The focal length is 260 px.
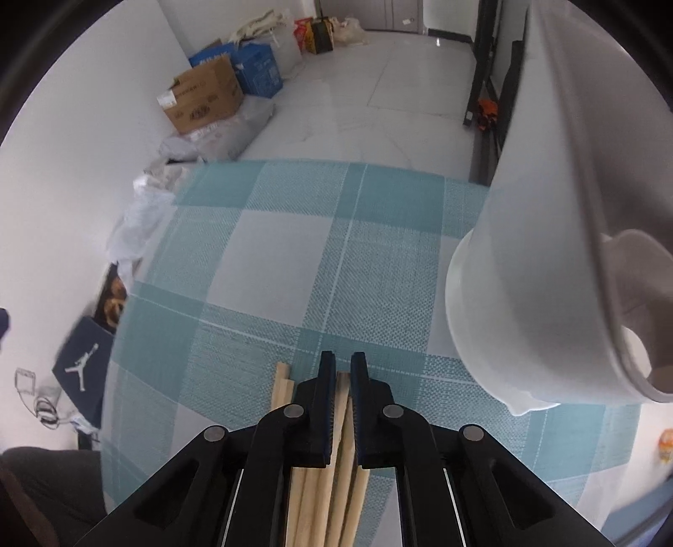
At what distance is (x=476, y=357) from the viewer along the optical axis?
0.114m

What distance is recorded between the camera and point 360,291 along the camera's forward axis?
0.464ft

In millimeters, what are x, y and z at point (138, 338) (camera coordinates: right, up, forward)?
(-152, -34, 145)

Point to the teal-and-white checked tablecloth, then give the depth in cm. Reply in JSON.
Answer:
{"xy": [274, 261], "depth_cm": 15.3}

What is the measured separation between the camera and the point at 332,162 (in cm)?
17.6

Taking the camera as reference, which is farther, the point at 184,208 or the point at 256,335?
the point at 184,208

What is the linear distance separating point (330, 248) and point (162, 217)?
0.521 ft

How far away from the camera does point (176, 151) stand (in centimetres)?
71.6

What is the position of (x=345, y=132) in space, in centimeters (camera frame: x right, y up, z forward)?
(0.4, 54.5, 76.8)

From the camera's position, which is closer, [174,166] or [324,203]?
[324,203]

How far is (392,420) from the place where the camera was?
68mm

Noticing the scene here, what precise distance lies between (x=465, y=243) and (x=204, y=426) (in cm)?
18.6

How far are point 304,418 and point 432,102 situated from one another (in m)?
1.132

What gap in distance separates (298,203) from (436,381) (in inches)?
5.43

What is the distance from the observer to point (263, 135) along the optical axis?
0.818m

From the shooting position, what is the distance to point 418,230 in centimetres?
15.0

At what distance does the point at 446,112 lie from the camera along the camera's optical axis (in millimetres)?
760

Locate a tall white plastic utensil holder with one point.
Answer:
(526,261)

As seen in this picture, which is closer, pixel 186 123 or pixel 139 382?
pixel 139 382
